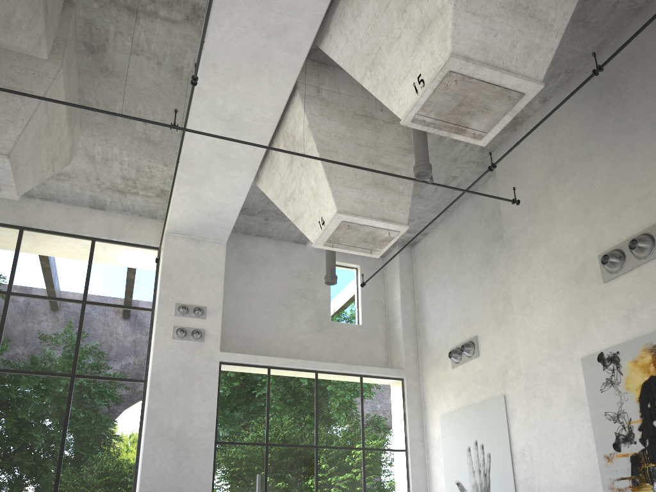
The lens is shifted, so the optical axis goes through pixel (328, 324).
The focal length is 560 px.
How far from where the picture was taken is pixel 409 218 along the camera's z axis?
1379cm

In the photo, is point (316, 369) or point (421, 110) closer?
point (421, 110)

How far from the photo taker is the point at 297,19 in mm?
7493

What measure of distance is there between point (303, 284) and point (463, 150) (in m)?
5.29

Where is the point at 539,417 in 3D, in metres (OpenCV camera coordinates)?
(3.49, 1.54, 9.30)

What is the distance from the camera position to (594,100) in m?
8.93

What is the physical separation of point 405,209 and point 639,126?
349 centimetres

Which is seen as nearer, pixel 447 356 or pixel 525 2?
pixel 525 2

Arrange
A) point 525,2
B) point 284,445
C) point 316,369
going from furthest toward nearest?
point 316,369
point 284,445
point 525,2

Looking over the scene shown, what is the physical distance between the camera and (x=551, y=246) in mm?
9493

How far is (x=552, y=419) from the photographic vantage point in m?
9.00

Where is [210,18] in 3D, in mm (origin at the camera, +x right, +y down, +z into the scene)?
(-1565, -4065, 7490)

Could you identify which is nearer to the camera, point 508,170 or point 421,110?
point 421,110

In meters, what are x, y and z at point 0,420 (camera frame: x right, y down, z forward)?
(-12.62, 3.71, 21.68)

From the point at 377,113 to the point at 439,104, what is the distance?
3091mm

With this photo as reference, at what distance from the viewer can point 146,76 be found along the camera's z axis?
9.41 meters

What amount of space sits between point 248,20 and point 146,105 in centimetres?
334

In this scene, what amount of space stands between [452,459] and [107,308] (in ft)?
80.5

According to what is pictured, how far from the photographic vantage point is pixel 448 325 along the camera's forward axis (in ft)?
43.0

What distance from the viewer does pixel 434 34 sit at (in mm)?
5899

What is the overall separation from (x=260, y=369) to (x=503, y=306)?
18.5 meters

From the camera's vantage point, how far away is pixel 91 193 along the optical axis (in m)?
12.7

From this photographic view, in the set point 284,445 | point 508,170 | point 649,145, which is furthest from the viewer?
point 284,445
